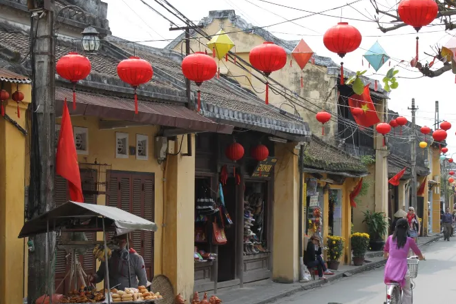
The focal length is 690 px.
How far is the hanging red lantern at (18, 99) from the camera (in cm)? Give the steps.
Edge pixels: (12, 93), (19, 116)
Real size ≈ 32.8 cm
Size in the image = sqrt((19 - 12)^2 + (116 - 93)^2) = 24 px
Depth = focal length * real size / size in the image = 690 * 32.8 / 24 = 943.0 cm
